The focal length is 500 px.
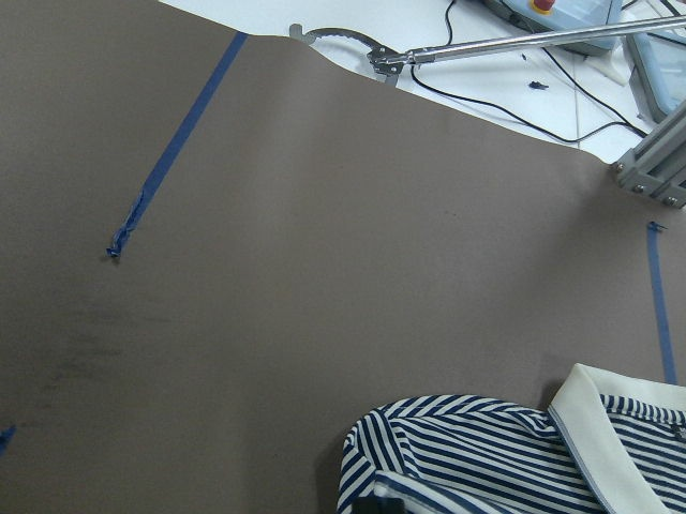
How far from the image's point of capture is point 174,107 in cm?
38.7

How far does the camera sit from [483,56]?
0.710 meters

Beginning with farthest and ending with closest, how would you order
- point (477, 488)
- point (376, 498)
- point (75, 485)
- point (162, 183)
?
point (162, 183)
point (477, 488)
point (75, 485)
point (376, 498)

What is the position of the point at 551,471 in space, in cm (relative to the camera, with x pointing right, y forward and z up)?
(13.0, 31.1, -13.2)

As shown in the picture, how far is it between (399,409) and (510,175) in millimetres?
242

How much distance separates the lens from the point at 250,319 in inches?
12.35

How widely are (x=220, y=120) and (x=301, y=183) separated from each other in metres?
0.083

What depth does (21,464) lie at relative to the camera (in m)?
0.246

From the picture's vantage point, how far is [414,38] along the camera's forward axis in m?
0.689

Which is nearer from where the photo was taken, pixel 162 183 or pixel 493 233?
pixel 162 183

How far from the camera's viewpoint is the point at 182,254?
1.067 ft

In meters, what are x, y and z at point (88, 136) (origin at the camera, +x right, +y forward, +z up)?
(-0.181, 0.354, 0.088)

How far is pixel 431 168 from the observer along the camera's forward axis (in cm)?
41.9

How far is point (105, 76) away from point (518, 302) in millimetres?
360

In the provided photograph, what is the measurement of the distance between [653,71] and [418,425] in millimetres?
734

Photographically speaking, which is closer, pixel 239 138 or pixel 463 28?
pixel 239 138

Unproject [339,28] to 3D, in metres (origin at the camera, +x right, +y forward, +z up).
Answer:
(-0.006, 0.645, 0.300)

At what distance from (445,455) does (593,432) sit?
0.099 m

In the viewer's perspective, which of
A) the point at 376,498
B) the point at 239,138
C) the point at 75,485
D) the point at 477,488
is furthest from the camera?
the point at 239,138

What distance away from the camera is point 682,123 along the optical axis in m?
0.402

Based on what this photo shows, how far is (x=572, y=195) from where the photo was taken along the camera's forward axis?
444mm

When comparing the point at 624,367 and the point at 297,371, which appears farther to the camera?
the point at 624,367

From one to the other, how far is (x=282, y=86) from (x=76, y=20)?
0.175 metres
